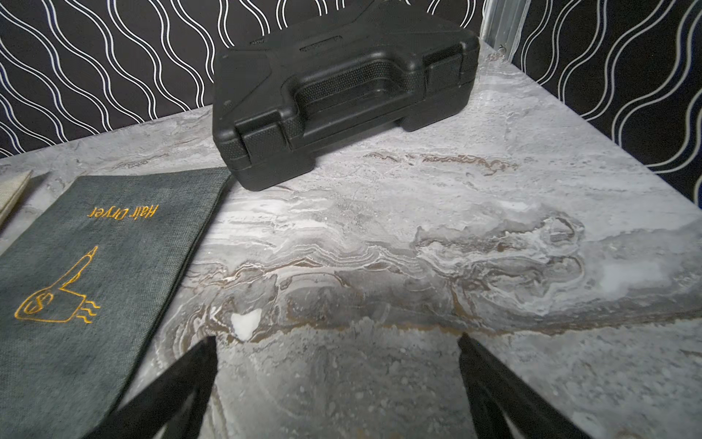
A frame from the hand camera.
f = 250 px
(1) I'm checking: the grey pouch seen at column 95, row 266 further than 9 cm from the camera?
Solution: Yep.
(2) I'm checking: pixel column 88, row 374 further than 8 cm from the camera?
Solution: Yep.
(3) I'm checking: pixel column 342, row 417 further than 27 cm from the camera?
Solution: Nope.
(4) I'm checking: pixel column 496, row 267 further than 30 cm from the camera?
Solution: Nope.
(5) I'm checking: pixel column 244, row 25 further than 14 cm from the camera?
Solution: Yep.
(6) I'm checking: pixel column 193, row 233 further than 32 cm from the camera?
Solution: Nope.
